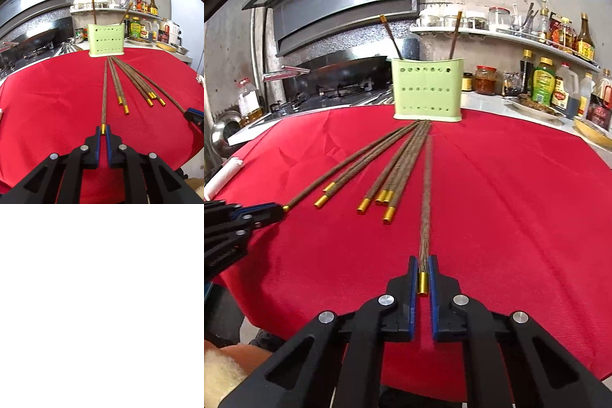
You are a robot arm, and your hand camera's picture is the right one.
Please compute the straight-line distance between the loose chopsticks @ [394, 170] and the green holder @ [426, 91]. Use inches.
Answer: Somewhere around 9 inches.
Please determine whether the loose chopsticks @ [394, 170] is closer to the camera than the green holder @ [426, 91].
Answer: Yep.
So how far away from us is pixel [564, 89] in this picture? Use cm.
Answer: Approximately 49 centimetres.
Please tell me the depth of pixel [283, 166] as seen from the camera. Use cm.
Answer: Somewhere near 27 centimetres.
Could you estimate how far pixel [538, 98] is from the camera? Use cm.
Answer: I'd estimate 60 centimetres.
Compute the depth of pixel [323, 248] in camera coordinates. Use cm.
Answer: Approximately 15 centimetres.
